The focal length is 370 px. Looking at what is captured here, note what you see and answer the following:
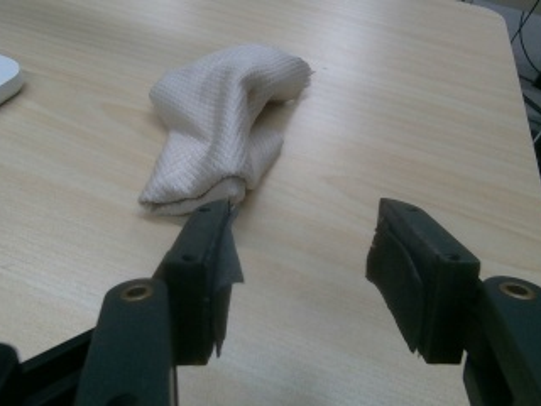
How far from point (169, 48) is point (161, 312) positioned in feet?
0.871

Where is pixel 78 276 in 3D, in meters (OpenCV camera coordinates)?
(-0.082, 0.032, 0.156)

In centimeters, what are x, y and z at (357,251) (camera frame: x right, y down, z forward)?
(4.3, 2.4, 18.0)

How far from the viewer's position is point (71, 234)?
6.66 inches

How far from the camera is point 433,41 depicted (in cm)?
34.3

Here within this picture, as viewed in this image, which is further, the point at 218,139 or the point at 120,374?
the point at 218,139

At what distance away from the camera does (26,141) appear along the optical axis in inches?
7.99

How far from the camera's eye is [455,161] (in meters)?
0.233

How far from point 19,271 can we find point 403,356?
6.49 inches

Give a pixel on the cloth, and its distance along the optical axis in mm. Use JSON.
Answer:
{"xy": [222, 127], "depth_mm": 172}

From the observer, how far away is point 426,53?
324 mm

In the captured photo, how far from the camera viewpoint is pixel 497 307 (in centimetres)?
6.3

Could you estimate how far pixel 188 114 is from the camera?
20.4cm

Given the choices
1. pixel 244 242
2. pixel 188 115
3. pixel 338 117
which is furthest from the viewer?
pixel 338 117

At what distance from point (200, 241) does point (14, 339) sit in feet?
0.359

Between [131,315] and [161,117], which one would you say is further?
[161,117]

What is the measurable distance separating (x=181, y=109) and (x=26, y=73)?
0.123 meters

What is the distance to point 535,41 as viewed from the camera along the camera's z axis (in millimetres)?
1623
